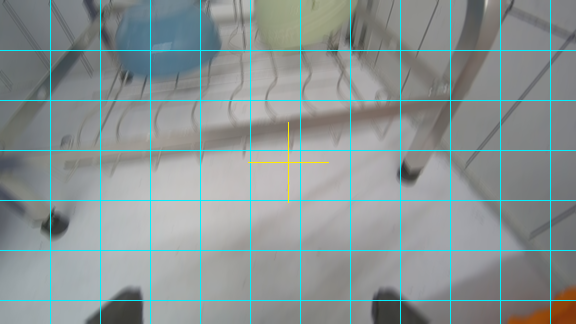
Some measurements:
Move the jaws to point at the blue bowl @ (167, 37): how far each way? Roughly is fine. Translate 9 centimetres left and 9 centimetres up.
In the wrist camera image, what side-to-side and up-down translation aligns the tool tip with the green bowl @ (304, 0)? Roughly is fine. Approximately 4 centimetres right and 11 centimetres up.
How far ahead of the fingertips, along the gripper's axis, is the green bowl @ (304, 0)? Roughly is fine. The green bowl @ (304, 0) is 20 centimetres ahead.
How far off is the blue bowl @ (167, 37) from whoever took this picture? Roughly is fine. Close to 23 centimetres.
